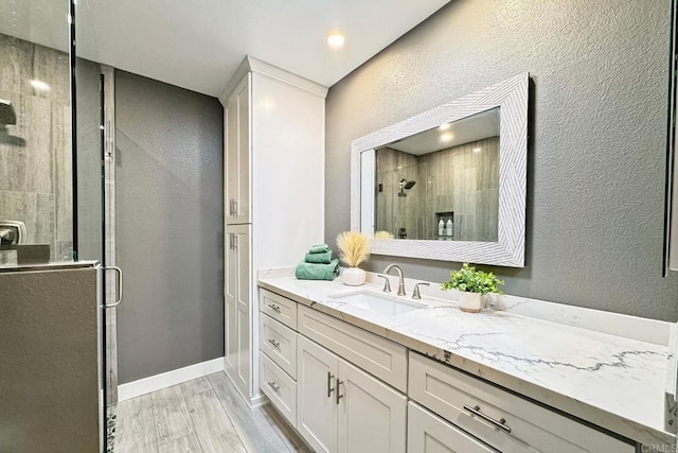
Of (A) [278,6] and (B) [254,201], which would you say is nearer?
(A) [278,6]

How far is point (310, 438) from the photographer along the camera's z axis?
1461 mm

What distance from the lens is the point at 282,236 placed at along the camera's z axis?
2176 millimetres

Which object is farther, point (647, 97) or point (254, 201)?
point (254, 201)

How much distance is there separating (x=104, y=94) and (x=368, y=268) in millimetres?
2334

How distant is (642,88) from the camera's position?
92 cm

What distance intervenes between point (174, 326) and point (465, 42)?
9.35 ft

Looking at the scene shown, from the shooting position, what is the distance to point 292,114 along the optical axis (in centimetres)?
223

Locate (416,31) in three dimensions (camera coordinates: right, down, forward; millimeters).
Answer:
(461, -1155, 1650)

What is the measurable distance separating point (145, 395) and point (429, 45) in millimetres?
3168

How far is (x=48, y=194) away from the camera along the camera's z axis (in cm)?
126

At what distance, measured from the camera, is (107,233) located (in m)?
2.07

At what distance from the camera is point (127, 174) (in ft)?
7.19

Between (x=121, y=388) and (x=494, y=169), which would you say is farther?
(x=121, y=388)

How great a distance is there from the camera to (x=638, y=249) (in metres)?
0.92

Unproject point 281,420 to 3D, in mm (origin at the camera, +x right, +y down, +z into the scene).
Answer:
(-389, 1305, 1876)

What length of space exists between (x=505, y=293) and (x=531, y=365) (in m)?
0.58

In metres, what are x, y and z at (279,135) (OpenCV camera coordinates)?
(-0.46, -0.70, 2.15)

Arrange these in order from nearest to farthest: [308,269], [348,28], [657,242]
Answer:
[657,242]
[348,28]
[308,269]

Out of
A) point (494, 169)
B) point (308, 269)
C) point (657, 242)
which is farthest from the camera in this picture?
point (308, 269)

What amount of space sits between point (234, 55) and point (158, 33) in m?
0.45

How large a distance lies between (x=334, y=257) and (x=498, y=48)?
5.41ft

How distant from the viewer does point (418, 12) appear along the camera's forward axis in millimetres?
1537
